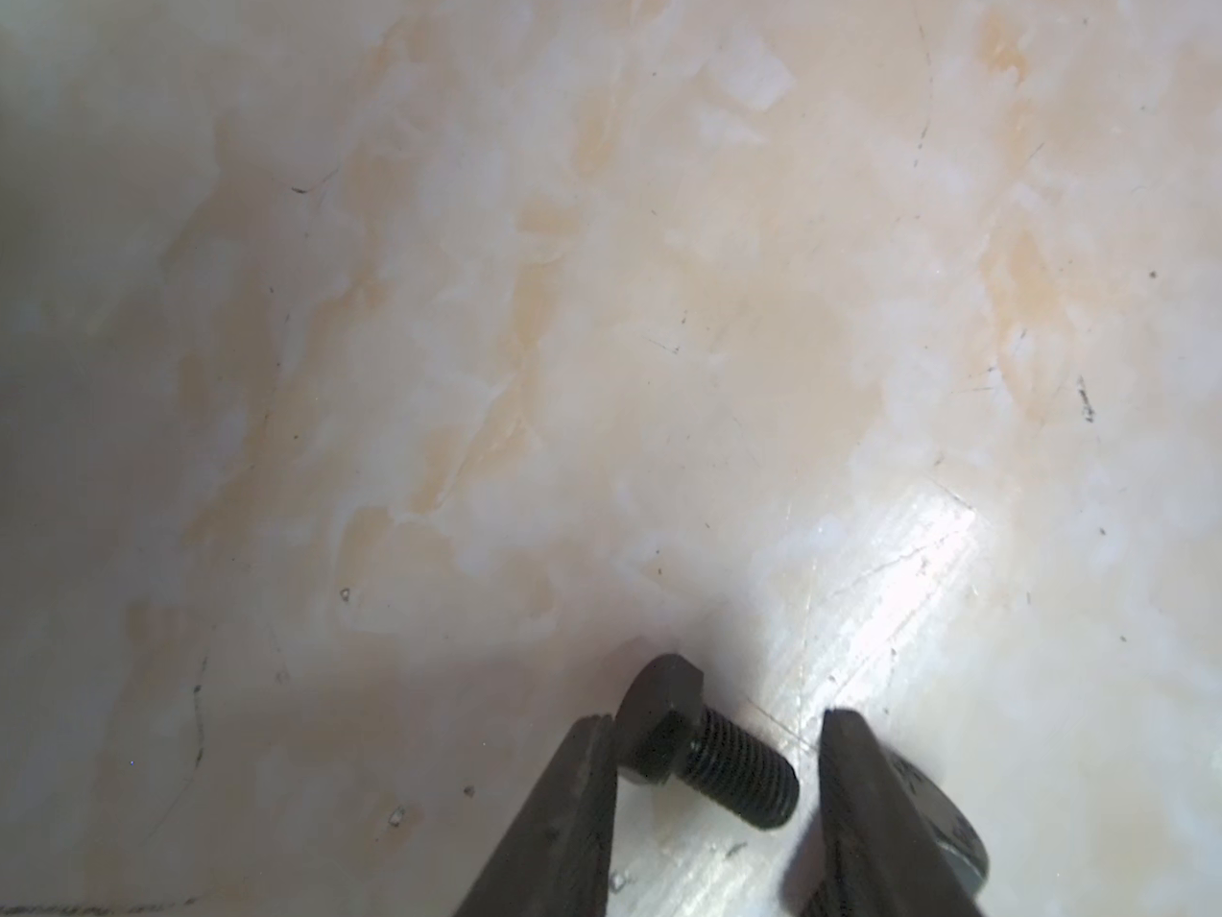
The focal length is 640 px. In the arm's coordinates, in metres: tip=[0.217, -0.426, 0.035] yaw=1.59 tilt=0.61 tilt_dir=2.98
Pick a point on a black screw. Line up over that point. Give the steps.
Black screw: pixel (673, 734)
Going straight down, the gripper lands at: (696, 737)
Error right in the image ≈ -0.004 m
Error up in the image ≈ 0.000 m
Image right, in the arm's axes = (cos(yaw), sin(yaw)) = (cos(1.59), sin(1.59)) = (-0.019, 1.000)
Image up, in the arm's axes = (-sin(yaw), cos(yaw)) = (-1.000, -0.019)
Move = error right × image right + error up × image up = -0.004 × (-0.019, 1.000) + 0.000 × (-1.000, -0.019) = (0.000, -0.004) m
New position = tip + move = (0.217, -0.426) + (0.000, -0.004) = (0.217, -0.430) m
Distance to move = √(0.000² + (-0.004)²) = 0.004 m
Lined up before moving (within 0.02 m)? 0.004 < 0.02, so yes
